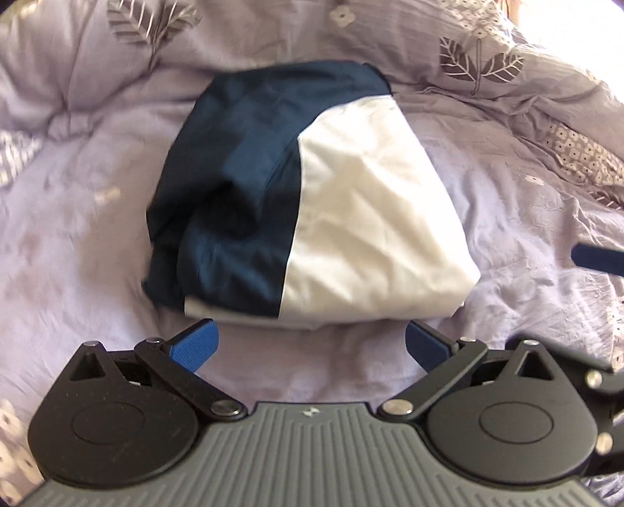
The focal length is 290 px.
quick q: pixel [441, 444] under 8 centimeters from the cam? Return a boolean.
True
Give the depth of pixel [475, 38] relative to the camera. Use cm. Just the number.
32.9
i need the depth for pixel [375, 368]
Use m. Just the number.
0.180
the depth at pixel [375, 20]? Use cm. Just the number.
32.0
